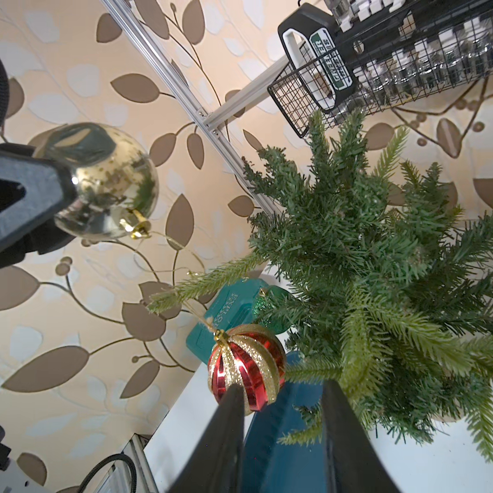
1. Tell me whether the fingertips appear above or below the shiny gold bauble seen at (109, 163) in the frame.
Below.
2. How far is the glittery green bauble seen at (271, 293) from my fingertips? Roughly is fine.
Roughly 21 cm.
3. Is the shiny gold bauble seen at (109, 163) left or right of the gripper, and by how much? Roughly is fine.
Left: 8 cm.
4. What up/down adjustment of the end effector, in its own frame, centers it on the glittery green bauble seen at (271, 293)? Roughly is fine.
Down: 10 cm.
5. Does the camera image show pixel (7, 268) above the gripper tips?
Yes.
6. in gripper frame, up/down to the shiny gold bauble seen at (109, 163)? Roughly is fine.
Up: 6 cm.
